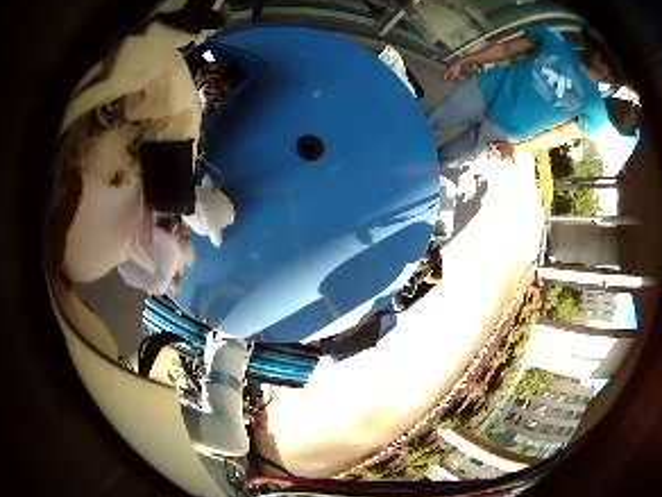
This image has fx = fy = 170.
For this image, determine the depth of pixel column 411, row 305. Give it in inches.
46.2 in
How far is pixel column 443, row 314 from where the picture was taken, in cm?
208.4 cm
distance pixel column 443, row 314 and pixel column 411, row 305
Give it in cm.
144.2 cm
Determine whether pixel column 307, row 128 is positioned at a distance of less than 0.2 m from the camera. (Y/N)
N
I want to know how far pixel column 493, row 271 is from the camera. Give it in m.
2.651 m
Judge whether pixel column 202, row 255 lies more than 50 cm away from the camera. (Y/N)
N
